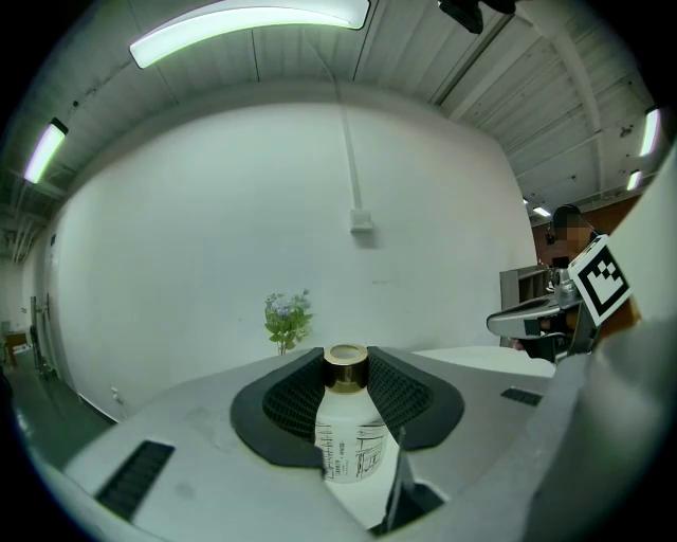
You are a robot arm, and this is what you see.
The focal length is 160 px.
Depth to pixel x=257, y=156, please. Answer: About 0.606 m.
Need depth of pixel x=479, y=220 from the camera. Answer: Looks like 0.815 m.
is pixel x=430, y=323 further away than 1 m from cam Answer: No
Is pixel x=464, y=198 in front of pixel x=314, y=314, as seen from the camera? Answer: No
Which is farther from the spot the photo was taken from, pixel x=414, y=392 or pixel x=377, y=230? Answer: Farther: pixel x=377, y=230
